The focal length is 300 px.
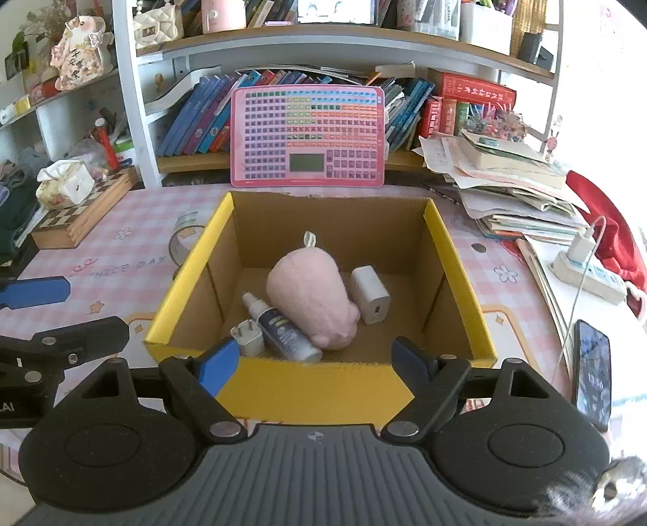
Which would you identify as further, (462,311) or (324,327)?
(324,327)

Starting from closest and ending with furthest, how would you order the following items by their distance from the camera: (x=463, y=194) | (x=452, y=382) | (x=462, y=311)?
(x=452, y=382)
(x=462, y=311)
(x=463, y=194)

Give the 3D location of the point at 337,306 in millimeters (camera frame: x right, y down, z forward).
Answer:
(23, 35, 281)

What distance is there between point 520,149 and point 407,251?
414 mm

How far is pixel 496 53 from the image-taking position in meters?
0.403

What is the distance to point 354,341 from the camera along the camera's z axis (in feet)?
1.051

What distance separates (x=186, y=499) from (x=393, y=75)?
75.9 cm

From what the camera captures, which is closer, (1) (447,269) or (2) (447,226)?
(1) (447,269)

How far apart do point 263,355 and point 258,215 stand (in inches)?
6.39

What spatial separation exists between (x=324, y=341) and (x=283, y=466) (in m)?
0.237

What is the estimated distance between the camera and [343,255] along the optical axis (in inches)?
15.12

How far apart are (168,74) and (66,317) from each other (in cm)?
68.7

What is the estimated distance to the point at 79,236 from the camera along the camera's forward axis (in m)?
0.468

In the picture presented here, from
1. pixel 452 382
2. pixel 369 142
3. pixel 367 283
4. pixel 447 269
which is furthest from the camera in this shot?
pixel 369 142

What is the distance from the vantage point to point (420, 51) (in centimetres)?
60.4

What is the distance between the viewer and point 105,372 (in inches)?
2.86

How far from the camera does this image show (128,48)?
40.6 centimetres

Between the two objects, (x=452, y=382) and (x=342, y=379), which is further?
(x=342, y=379)

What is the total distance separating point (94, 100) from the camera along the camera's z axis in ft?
2.339

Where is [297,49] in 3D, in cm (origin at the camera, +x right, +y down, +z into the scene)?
(-3.7, -56.3, 62.3)

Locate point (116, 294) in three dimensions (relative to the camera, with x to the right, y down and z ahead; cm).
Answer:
(-28.4, 3.6, 37.2)

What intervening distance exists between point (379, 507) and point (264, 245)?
363mm

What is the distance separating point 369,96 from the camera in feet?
1.767
